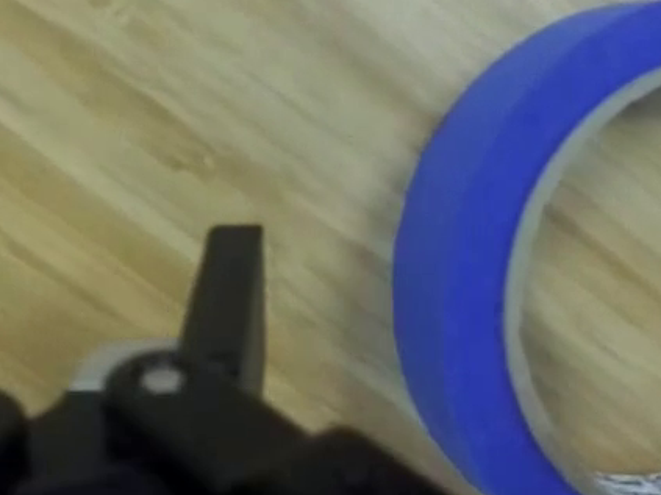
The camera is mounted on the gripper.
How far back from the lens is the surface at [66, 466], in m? 0.114m or so.
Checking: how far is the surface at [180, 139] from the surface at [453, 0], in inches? Around 2.1in, point to point.
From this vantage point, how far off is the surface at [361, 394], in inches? Somewhere near 8.2in.
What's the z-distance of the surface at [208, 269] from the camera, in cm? 14.1cm from the camera.
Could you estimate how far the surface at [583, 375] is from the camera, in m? Somewhere near 0.218m.
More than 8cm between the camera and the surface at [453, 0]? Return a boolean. true
